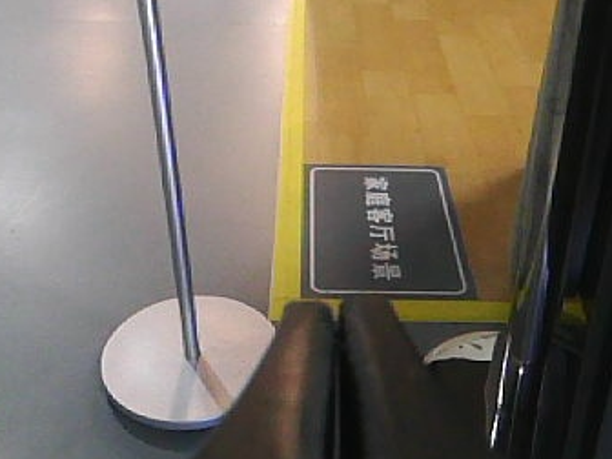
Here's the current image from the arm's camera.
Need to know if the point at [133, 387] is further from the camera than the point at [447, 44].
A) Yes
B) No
B) No
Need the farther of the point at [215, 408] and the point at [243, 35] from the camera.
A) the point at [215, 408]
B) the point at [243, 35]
B) the point at [243, 35]
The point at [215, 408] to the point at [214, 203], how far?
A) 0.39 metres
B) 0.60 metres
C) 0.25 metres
B) 0.60 metres
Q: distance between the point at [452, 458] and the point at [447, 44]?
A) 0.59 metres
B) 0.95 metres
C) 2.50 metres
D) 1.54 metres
C) 2.50 metres
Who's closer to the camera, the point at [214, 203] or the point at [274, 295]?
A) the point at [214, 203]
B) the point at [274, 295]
B) the point at [274, 295]
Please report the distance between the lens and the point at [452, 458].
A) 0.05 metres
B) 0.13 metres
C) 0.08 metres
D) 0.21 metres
C) 0.08 metres
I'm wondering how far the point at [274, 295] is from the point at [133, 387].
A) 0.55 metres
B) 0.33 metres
B) 0.33 metres
